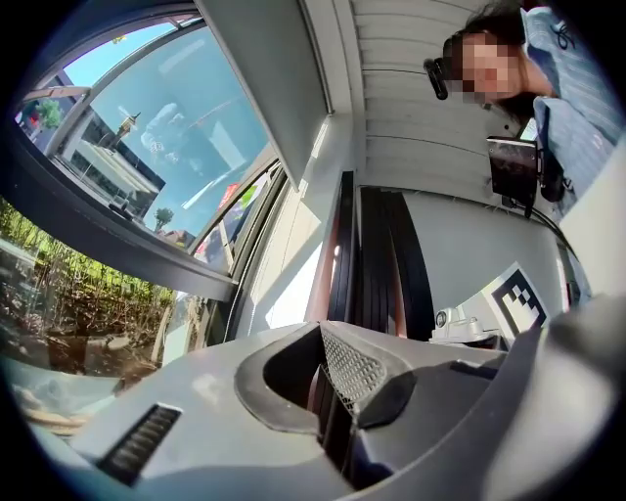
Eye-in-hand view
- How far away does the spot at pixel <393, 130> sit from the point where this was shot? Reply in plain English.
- The distance between the lens and the spot at pixel <393, 130> is 51.0 in.
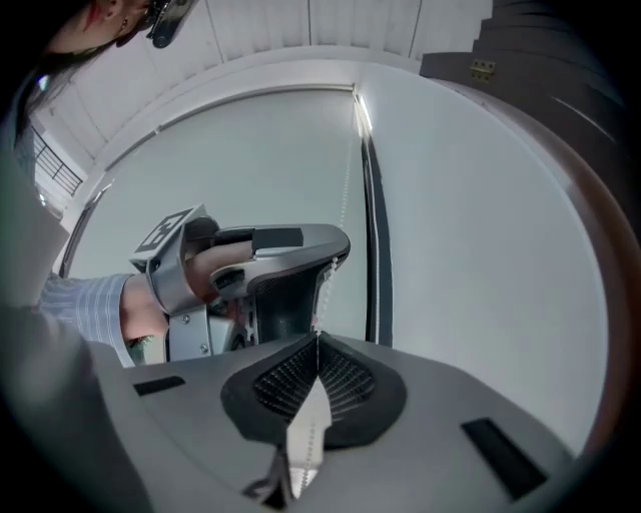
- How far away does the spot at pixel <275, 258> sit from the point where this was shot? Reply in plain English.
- The distance between the lens and the spot at pixel <275, 258> is 4.0 in.
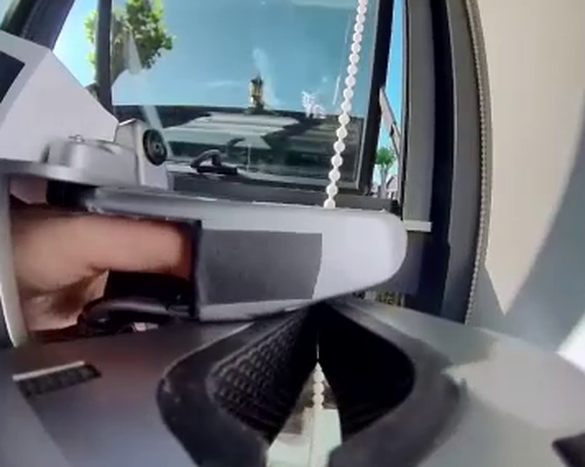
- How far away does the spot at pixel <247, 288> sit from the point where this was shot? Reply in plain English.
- The distance between the lens and the spot at pixel <247, 288> is 2.8 in.
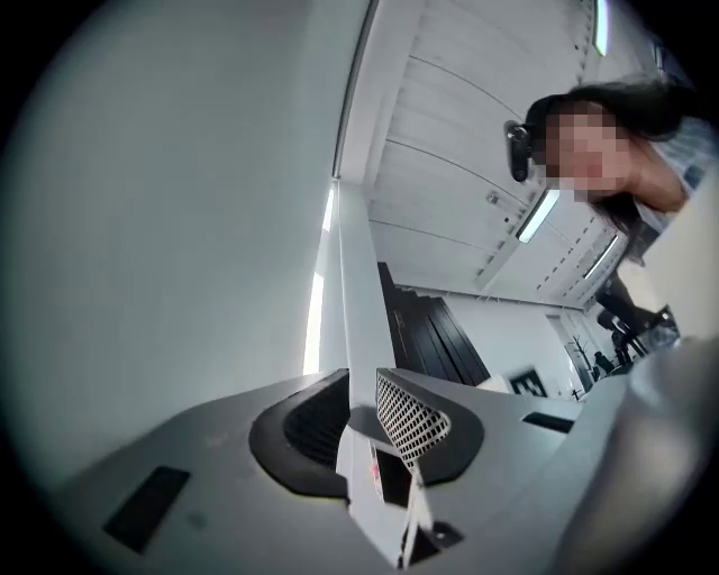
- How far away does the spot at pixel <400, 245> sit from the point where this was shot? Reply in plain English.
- The distance between the lens and the spot at pixel <400, 245> is 72.9 in.
